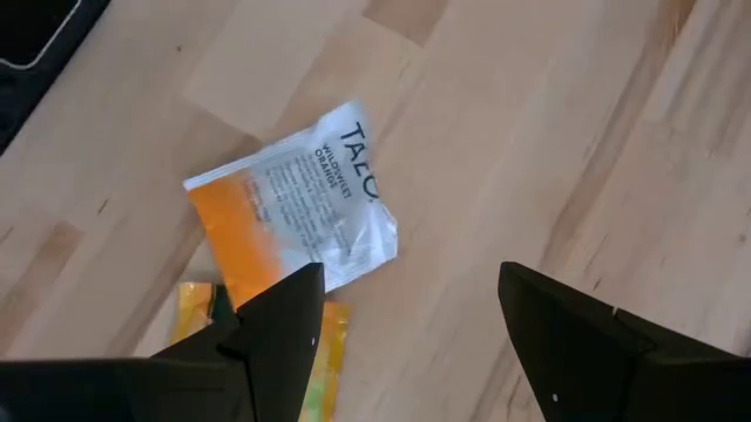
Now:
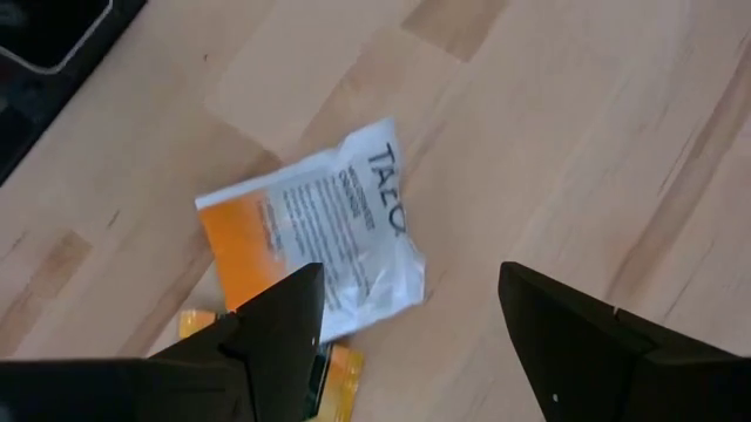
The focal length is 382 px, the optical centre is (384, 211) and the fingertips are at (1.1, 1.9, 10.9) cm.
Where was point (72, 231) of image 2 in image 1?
[63, 222]
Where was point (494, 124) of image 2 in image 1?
[449, 101]
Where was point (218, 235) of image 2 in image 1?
[208, 212]
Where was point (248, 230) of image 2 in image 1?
[236, 206]
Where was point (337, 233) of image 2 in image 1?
[317, 203]
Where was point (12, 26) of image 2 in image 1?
out of view
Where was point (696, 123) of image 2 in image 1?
[611, 99]
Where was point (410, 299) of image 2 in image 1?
[386, 256]
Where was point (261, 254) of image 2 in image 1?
[250, 228]
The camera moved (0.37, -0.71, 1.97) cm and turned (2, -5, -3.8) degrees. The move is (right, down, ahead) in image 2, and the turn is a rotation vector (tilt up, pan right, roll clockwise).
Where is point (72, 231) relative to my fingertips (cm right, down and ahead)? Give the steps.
In image 1: (63, 222)
Lens distortion: small
With the camera's turn undone = (63, 222) rotated by (-2, 5, 3.8) degrees = (115, 215)
Parallax in x = 115 - 72 = 43 px
Pixels from centre = 115 - 384 = -269 px
Depth = (focal length * move right - pixels from centre * move ahead) / parallax = (382 * 0.37 - (-269) * 1.97) / 43 = (141.34 - (-529.93)) / 43 = 671.27 / 43 = 15.6 cm
Right of the camera: about -13.0 cm
Down from the camera: about 0.8 cm
From the fingertips = (right, down, depth) - fingertips = (-13.0, 0.8, 15.6) - (1.1, 1.9, 10.9) = (-14.1, -1.1, 4.7) cm
Would the fingertips close on that exact spot? no
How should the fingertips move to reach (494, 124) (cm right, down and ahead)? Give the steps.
In image 1: (449, 101)
Lens distortion: small
With the camera's turn undone = (449, 101) rotated by (-2, 5, 3.8) degrees = (490, 119)
Parallax in y = 119 - 124 = -5 px, too small to triangulate
Depth: about 14.5 cm
Right of the camera = (x - centre x) * depth / focal length = (494 - 384) * 14.5 / 382 = 4.2 cm
Down from the camera = (y - centre y) * depth / focal length = (124 - 211) * 14.5 / 382 = -3.3 cm
From the fingertips = (right, down, depth) - fingertips = (4.2, -3.3, 14.5) - (1.1, 1.9, 10.9) = (3.1, -5.2, 3.6) cm
Would the fingertips close on that exact spot? no
